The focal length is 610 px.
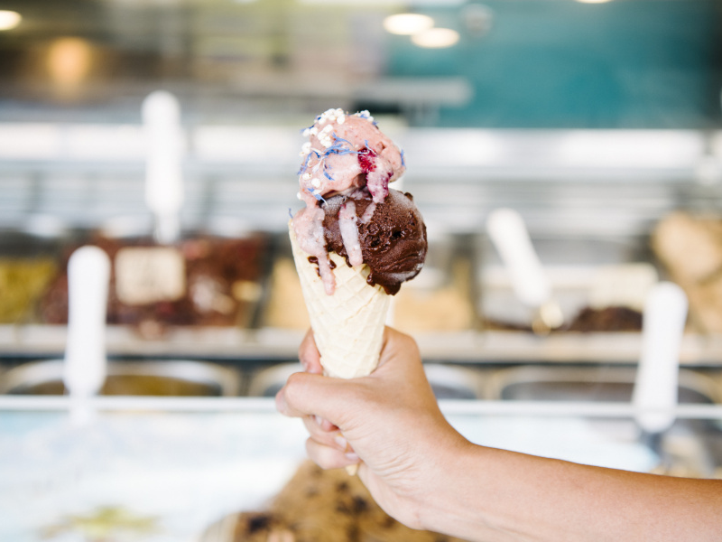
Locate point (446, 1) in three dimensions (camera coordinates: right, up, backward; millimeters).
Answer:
(418, 1323, -2991)

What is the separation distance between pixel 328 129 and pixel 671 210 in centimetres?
295

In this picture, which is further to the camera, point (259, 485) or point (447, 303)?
point (447, 303)

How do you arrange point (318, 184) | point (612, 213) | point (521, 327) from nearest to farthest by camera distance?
point (318, 184) → point (521, 327) → point (612, 213)

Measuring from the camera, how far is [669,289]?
5.56 feet

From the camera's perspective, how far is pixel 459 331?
2848 millimetres

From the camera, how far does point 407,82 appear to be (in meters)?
3.17

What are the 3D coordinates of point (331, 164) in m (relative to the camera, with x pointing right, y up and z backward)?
(-0.05, 0.18, -1.04)

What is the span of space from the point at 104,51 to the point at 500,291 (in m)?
2.43

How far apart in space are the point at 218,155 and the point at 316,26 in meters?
0.86

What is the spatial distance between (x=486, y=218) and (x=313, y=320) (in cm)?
237

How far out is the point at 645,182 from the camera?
11.1 feet

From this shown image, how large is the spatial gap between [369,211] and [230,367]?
1.74 m

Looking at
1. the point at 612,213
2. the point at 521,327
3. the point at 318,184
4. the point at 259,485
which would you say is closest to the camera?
the point at 318,184

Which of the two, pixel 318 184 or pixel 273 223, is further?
pixel 273 223

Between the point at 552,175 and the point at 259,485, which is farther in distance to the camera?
the point at 552,175

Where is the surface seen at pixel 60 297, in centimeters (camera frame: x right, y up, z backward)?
(-141, -12, -283)

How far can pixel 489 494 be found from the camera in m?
1.10

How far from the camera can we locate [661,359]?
168cm

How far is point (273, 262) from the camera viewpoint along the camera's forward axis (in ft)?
10.7

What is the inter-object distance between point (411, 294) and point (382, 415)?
2.12 meters

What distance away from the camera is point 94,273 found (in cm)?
168

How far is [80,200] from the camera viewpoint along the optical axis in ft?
11.3
